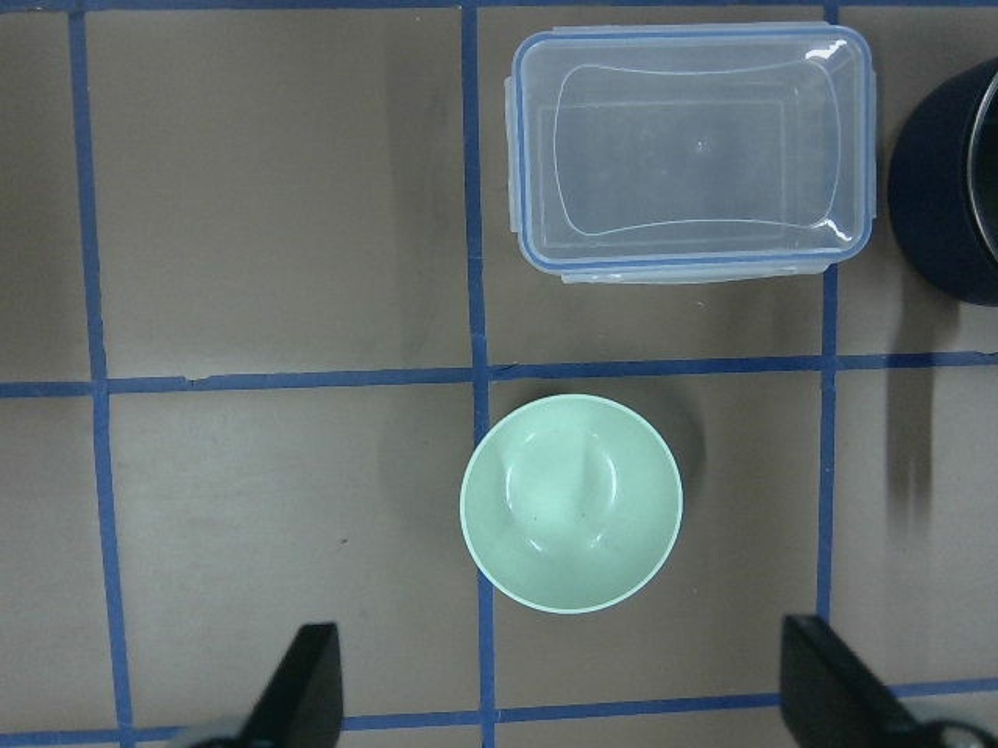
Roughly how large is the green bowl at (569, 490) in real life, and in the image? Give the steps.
Actual span ≈ 13.2 cm
Edges: (460, 504), (682, 504)
Span in pixels = 682 − 460 = 222 px
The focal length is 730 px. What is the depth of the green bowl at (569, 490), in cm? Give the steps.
Distance = focal length × actual span ÷ span in pixels = 730 × 13.2 ÷ 222 = 43.4 cm
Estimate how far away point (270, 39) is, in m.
0.450
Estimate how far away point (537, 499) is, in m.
0.479
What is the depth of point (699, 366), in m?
0.486
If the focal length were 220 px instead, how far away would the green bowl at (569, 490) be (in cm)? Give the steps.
Distance = focal length × actual span ÷ span in pixels = 220 × 13.2 ÷ 222 = 13.1 cm
